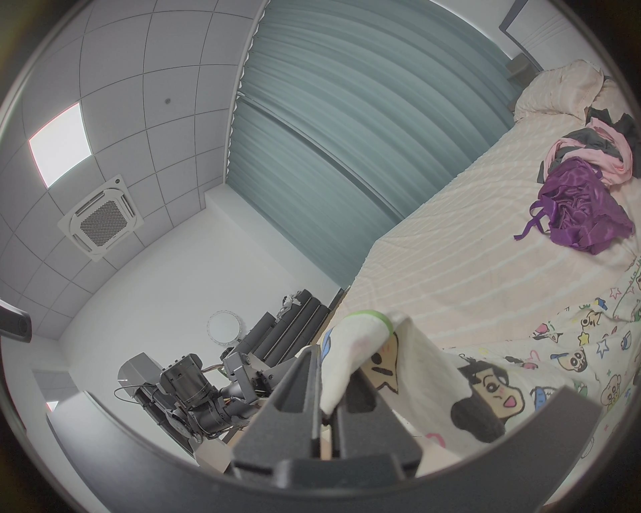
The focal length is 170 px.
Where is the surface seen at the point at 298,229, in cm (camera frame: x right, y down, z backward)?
(-31.3, -39.8, -254.2)

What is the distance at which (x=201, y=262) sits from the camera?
2.440 meters

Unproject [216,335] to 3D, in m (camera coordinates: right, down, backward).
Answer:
(-1.439, 1.094, -2.076)

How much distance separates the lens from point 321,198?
1.978 m

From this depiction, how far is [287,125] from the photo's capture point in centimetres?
158.9

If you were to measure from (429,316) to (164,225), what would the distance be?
3.429 metres

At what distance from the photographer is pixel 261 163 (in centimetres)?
211.0

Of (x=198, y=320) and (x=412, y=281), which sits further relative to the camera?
(x=198, y=320)

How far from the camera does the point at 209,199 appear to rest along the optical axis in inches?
103.68

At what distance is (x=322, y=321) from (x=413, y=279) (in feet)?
6.836

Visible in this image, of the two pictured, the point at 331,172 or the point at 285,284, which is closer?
the point at 331,172

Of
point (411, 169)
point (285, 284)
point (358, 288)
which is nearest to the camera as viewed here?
point (358, 288)

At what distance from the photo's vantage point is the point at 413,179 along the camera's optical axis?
1320 millimetres

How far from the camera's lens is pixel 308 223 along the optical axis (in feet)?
7.712

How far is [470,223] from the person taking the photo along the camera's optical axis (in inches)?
20.35

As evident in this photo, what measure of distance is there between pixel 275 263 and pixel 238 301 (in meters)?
0.820

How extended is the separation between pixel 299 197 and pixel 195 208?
6.720 ft

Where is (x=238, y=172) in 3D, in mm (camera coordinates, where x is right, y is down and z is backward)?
(-1323, -1366, -2494)

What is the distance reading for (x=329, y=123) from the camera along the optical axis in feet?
4.545

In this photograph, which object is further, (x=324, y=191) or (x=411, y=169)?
(x=324, y=191)

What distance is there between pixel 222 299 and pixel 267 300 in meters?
0.698

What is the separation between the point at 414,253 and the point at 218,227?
10.058ft

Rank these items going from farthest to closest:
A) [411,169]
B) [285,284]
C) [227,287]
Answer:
[285,284] → [227,287] → [411,169]
